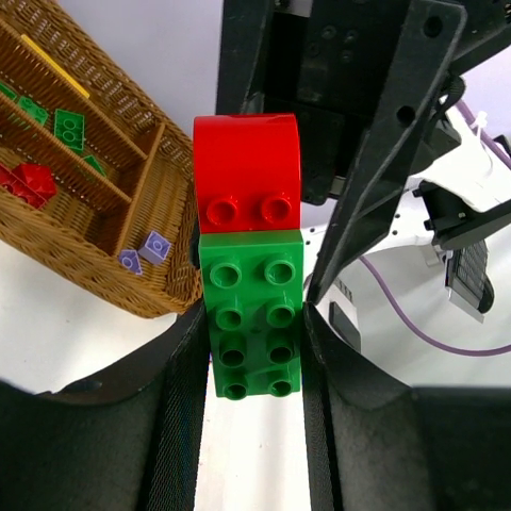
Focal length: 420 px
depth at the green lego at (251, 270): 12.7 cm.
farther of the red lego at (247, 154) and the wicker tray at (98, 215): The wicker tray.
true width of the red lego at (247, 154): 3.0 cm.
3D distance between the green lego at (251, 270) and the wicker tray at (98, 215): 43.3 cm.
